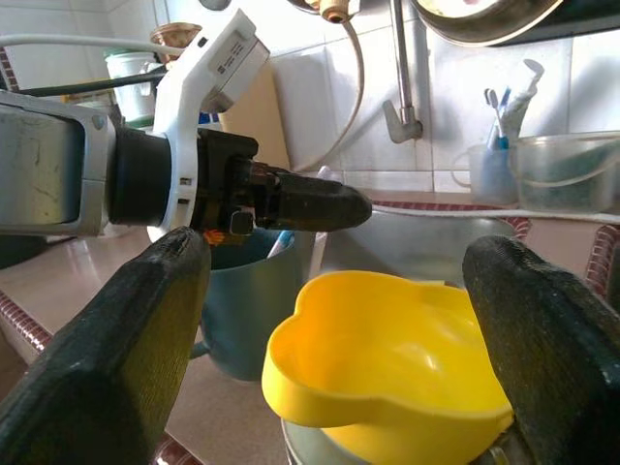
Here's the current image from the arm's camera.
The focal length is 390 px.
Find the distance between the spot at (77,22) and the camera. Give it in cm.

approx. 104.0 centimeters

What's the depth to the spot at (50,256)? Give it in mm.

approx. 690 millimeters

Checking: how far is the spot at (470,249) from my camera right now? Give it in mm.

approx. 95 millimeters

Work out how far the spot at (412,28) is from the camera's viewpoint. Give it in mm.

approx. 604 millimeters

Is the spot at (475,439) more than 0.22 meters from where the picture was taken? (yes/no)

no

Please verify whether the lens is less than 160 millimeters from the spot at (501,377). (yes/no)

yes

